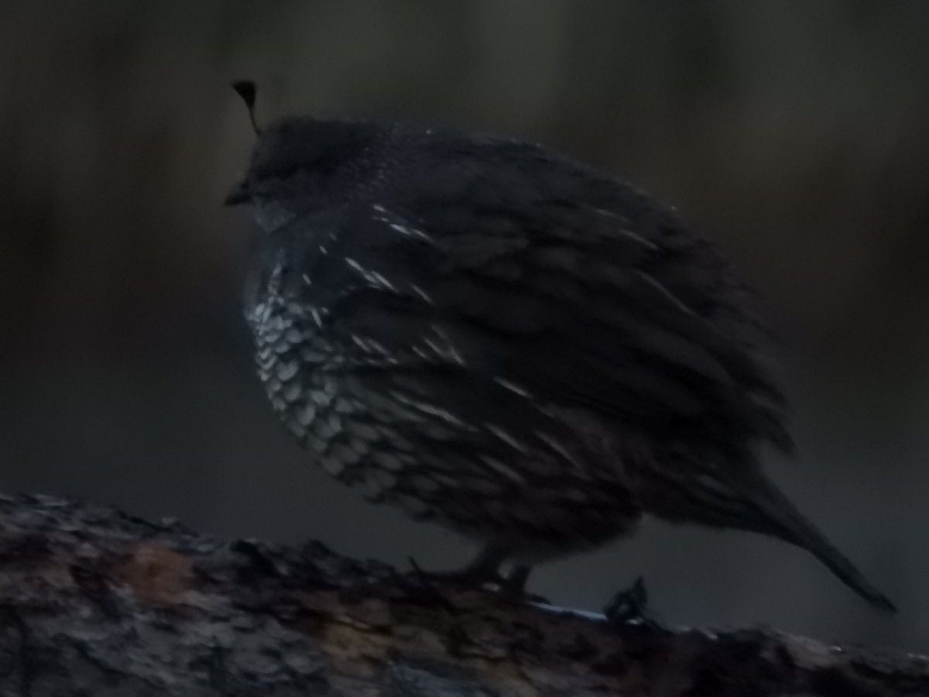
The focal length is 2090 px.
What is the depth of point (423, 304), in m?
0.605
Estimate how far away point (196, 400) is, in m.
0.749
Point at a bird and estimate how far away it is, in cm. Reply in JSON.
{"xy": [508, 341], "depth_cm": 59.5}
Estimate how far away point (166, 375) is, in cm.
75.3
